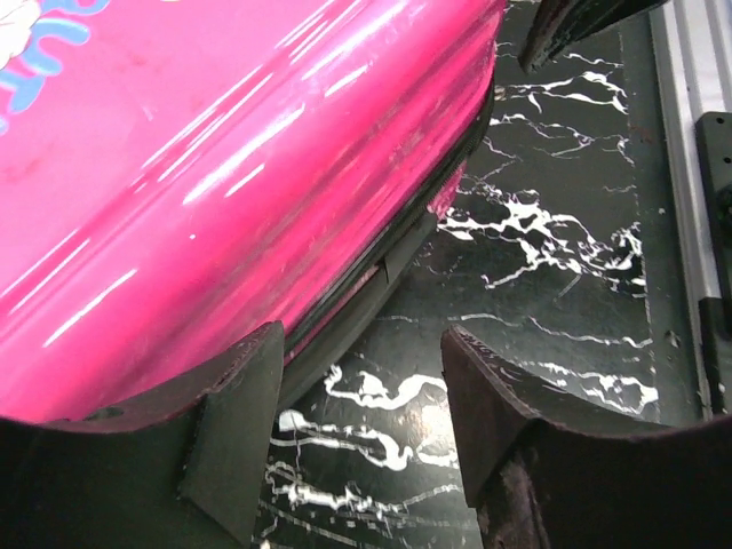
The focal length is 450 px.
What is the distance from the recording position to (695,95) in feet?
1.304

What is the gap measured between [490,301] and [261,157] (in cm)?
25.0

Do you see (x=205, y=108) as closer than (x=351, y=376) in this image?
Yes

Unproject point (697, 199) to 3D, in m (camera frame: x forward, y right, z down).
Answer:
(0.361, 0.269, -0.065)

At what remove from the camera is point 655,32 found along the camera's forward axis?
441mm

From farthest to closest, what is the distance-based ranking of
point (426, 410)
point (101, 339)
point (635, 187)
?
point (635, 187), point (426, 410), point (101, 339)

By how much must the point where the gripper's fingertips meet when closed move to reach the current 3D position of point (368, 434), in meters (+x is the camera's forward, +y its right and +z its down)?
(0.160, 0.003, 0.089)

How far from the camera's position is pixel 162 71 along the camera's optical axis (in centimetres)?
13.8

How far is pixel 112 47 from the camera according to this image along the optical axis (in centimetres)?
14.2

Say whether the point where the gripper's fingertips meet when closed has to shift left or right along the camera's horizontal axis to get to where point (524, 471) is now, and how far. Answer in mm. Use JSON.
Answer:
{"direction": "right", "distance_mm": 29}

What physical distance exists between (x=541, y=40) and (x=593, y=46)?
9.03 inches

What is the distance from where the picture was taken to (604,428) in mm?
67

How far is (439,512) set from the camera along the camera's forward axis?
29.1 cm

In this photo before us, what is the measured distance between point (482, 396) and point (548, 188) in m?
0.314

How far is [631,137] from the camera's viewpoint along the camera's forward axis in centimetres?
40.1

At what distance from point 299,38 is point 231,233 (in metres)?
0.066

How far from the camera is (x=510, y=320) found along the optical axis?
0.333 m

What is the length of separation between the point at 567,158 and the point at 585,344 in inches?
6.38

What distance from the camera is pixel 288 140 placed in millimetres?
131

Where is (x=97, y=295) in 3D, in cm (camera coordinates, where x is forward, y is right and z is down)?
(11.3, -6.9, 0.4)

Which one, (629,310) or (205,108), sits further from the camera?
(629,310)

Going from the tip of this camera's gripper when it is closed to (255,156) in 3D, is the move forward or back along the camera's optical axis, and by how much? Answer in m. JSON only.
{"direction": "back", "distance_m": 0.022}

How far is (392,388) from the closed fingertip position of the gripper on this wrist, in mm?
181

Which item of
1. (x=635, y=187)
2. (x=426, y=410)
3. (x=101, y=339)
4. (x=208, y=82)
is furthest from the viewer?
(x=635, y=187)

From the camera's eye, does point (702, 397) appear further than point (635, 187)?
No

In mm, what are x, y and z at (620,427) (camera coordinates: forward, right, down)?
(67, 38, 23)

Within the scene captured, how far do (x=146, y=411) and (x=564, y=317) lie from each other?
1.037ft
